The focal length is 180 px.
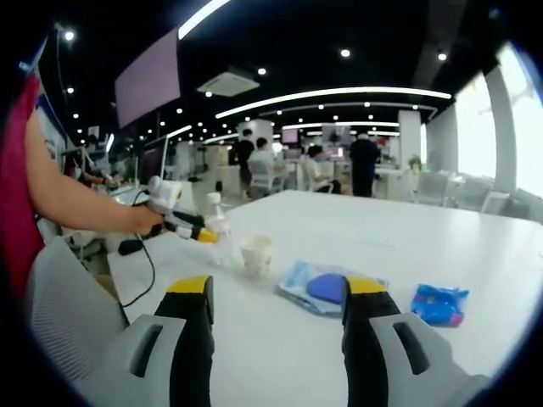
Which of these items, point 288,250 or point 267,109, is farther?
point 267,109

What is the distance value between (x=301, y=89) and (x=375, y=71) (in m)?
1.86

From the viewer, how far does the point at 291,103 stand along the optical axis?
197.80 inches

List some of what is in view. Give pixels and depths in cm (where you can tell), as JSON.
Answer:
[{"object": "packet", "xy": [327, 288], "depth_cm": 30.5}, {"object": "small blue wrapper", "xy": [439, 303]}]

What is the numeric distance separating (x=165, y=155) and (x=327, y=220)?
2.360 feet

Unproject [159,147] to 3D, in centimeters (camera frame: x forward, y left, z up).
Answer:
(65.3, 50.9, 22.9)

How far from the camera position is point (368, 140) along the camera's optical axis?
230.2 centimetres

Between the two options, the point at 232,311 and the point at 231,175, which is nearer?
the point at 232,311

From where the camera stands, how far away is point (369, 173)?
242.3cm

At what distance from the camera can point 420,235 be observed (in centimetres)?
48.0

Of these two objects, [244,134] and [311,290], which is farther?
[244,134]

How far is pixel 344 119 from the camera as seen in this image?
208.23 inches

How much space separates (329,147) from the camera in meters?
3.33

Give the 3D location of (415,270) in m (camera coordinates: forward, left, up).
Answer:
(0.314, -0.341, -0.173)

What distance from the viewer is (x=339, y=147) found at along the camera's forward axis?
3303mm

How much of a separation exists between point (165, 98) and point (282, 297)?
781mm

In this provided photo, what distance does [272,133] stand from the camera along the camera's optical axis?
5473mm

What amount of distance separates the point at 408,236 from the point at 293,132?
3.42m
